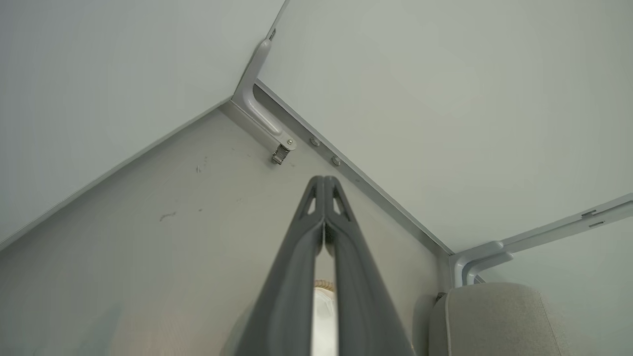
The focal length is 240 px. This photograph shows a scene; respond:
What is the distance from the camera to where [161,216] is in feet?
1.384

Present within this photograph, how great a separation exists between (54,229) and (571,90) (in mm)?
934

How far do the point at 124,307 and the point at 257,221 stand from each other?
25.9cm

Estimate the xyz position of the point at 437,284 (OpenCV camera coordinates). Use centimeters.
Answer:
(40.7, 37.9, 81.1)

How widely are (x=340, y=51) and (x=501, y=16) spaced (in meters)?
0.311

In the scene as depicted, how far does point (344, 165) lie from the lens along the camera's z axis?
0.832 m

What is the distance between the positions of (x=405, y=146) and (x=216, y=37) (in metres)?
0.508

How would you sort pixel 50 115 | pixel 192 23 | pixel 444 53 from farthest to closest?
pixel 444 53 → pixel 192 23 → pixel 50 115

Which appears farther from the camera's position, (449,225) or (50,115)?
(449,225)

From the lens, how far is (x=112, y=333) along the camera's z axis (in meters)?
0.313

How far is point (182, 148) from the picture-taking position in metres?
0.507

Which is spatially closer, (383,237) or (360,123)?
(360,123)

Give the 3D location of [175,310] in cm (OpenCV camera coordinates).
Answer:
(-21.9, 21.6, 36.8)

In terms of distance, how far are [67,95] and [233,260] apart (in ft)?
1.166

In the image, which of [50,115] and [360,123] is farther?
[360,123]

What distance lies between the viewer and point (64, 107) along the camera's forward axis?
203 mm

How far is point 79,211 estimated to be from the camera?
0.354m

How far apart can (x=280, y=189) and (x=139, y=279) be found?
32.9 cm

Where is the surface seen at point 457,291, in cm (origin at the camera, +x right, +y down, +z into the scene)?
(36.7, 31.5, 62.5)

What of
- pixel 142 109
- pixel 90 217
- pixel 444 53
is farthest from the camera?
pixel 444 53

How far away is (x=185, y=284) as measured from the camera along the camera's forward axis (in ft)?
1.292

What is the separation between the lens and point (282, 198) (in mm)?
598

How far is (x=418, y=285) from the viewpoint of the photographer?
744 millimetres
